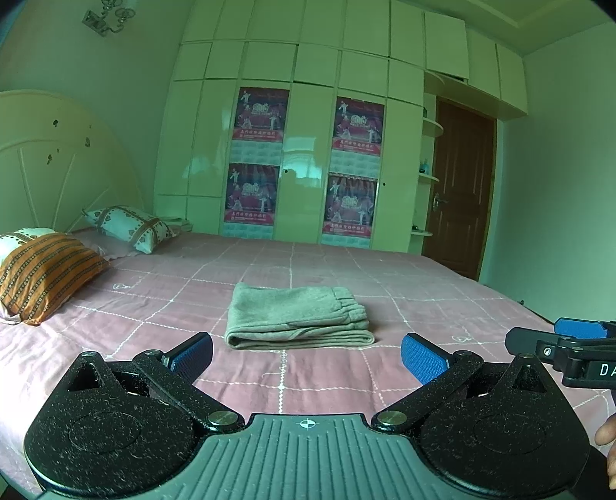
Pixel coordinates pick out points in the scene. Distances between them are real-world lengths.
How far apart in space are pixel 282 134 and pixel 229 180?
0.544 m

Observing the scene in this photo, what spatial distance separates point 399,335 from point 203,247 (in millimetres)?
966

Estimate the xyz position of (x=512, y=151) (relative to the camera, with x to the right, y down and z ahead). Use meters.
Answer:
(2.370, -1.345, 2.490)

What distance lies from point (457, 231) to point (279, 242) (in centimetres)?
227.9

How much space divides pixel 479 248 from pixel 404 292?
2.742m

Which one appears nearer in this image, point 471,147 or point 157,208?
point 157,208

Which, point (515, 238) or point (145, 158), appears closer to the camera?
point (145, 158)

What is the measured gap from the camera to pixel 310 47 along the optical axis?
1833mm

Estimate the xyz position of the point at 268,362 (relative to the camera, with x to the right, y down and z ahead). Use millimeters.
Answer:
(-63, 159, 469)

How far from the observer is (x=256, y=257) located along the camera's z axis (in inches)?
46.97

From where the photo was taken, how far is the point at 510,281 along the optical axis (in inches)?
102.00

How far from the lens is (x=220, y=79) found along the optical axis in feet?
6.092

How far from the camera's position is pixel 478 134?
264.0cm

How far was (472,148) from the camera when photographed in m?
2.685

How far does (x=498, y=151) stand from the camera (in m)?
2.678

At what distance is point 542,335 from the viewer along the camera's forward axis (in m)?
0.128

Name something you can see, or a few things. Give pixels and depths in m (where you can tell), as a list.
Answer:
- pants (298,317): 0.590 m
- bed (404,280): 1.081 m
- headboard (57,169)
- white patterned pillow (133,226): 1.033 m

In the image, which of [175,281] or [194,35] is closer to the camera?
[175,281]
